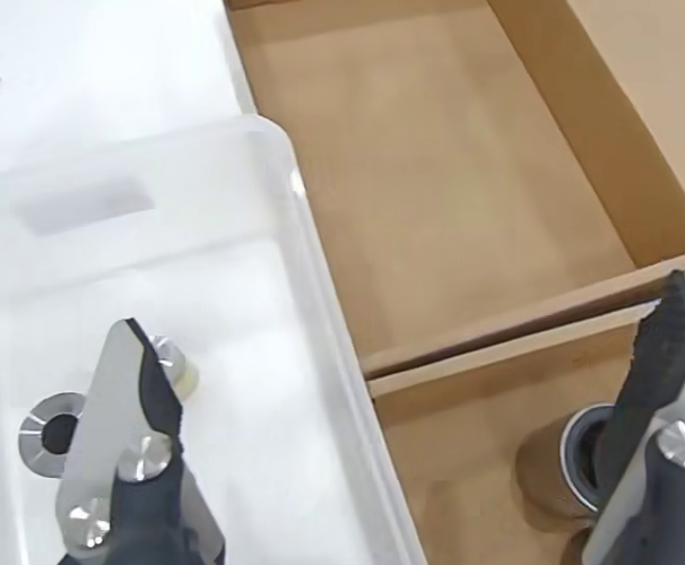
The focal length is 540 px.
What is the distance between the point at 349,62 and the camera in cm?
41.0

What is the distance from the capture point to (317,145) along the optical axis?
381 mm

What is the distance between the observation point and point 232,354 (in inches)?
12.87

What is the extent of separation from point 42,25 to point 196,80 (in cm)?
12.7

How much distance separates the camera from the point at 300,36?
1.377ft

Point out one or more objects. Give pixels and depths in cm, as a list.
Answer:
- white table (60, 3): 43.9 cm

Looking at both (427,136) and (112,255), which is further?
(427,136)

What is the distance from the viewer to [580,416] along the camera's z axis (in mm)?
236

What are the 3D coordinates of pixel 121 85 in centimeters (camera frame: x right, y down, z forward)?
(-15.4, -13.8, 40.7)

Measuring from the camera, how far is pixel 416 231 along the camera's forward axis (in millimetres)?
351

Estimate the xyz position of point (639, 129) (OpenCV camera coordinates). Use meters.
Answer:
(0.178, -0.094, 0.307)

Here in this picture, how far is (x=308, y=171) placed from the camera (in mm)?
372

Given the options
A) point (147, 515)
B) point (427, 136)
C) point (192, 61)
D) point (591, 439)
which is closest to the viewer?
point (147, 515)

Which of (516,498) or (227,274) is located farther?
(227,274)

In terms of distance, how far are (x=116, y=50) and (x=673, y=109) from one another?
15.43 inches

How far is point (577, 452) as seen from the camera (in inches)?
9.00

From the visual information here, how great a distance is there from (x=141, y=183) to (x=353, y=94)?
0.174 metres

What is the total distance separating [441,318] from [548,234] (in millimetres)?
96
